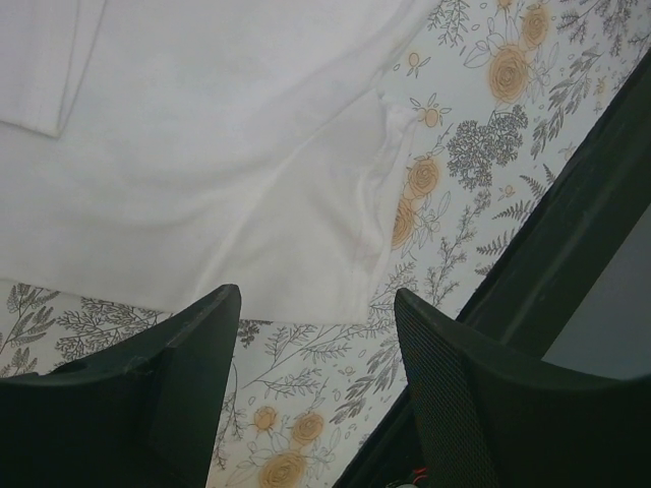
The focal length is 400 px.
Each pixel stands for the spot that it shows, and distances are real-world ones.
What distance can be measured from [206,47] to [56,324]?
0.177 metres

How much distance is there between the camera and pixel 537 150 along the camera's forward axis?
336 mm

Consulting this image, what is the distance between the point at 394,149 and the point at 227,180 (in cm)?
11.9

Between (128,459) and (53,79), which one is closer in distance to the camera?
(128,459)

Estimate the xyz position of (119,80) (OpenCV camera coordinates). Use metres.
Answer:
(-0.103, -0.087, 0.206)

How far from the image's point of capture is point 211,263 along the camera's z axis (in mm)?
250

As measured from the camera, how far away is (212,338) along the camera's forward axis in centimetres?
11.5

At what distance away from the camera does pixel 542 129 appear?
33.3 centimetres

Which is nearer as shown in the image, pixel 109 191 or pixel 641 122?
pixel 109 191

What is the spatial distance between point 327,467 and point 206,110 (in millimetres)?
292

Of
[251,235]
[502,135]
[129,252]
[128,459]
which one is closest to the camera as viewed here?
[128,459]

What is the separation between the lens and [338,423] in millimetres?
326

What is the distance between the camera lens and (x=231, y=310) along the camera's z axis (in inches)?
5.52

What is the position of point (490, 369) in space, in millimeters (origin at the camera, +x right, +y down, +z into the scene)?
(32, 23, 73)

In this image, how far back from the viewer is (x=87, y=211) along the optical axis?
21.6cm

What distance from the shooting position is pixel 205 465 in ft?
0.364

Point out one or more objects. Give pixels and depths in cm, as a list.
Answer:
- shirt (203, 153): 23.2 cm

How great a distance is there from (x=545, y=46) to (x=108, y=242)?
13.70 inches
